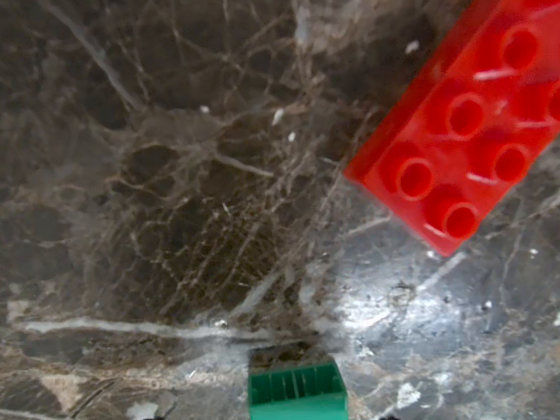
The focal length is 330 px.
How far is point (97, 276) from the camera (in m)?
0.104
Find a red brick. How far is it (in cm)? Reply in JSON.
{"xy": [487, 102], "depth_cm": 7.8}
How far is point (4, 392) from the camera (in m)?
0.114
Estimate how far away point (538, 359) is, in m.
0.125
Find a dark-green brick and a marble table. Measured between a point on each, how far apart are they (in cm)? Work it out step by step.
Dark-green brick: at (294, 405), depth ≈ 10.5 cm
Marble table: at (54, 180), depth ≈ 9.5 cm
Gap across the image ≈ 9.4 cm
Depth gap = 10.5 - 9.5 = 1.0 cm
Distance = √(gap across the image² + depth gap²) = √(9.4² + 1.0²) = 9.5 cm
